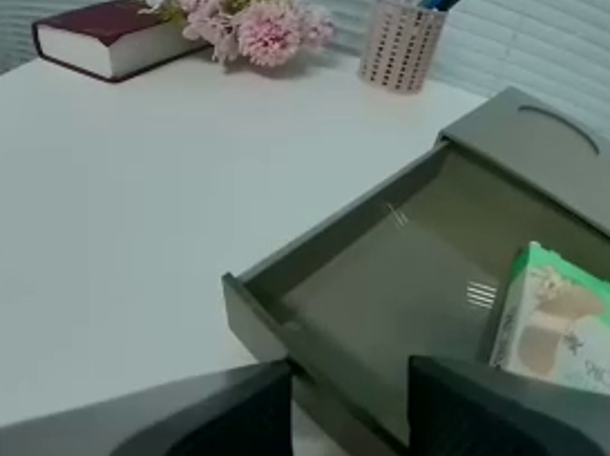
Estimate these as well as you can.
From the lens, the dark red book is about 0.254 metres away.
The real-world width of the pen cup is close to 0.070 metres.
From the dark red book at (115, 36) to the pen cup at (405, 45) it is 0.286 metres.
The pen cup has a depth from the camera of 0.333 metres.
